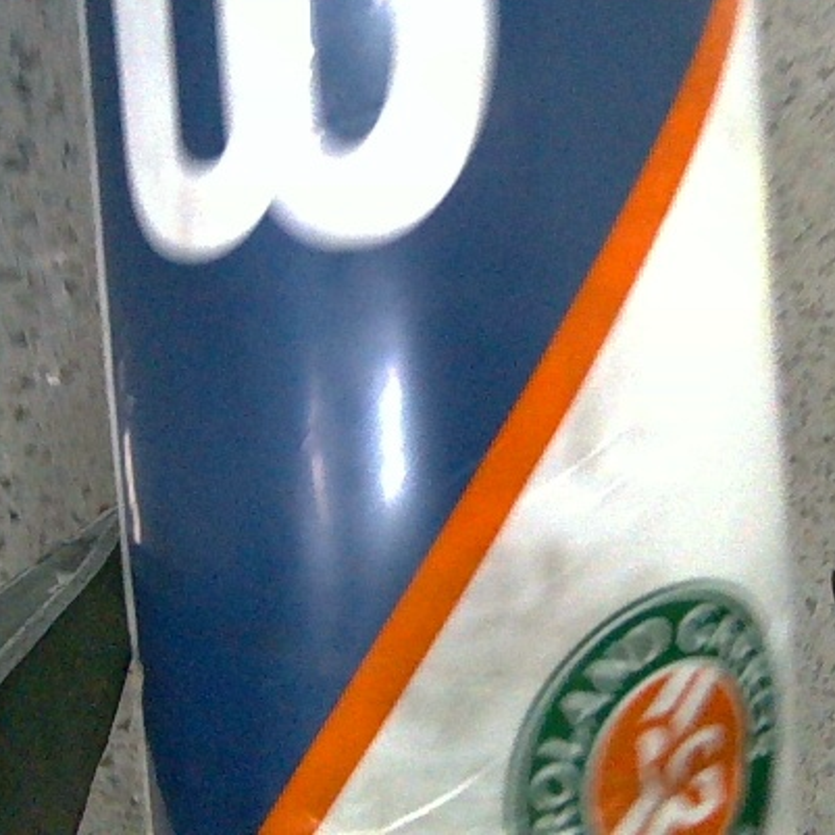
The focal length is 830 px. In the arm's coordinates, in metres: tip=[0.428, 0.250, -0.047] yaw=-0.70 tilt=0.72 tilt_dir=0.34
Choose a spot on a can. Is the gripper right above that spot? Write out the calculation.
Can: at (425, 125)
Where the gripper would land: (476, 531)
Error right in the picture ≈ -0.022 m
Error up in the picture ≈ 0.037 m
Picture right, in the arm's axes = (cos(yaw), sin(yaw)) = (cos(-0.70), sin(-0.70)) = (0.765, -0.644)
Picture up, in the arm's axes = (-sin(yaw), cos(yaw)) = (0.644, 0.765)
Move = error right × picture right + error up × picture up = -0.022 × (0.765, -0.644) + 0.037 × (0.644, 0.765) = (0.007, 0.042) m
New position = tip + move = (0.428, 0.250) + (0.007, 0.042) = (0.435, 0.292) m
Distance to move = √(0.007² + 0.042²) = 0.043 m
Lined up (within 0.02 m)? 0.043 ≥ 0.02, so no
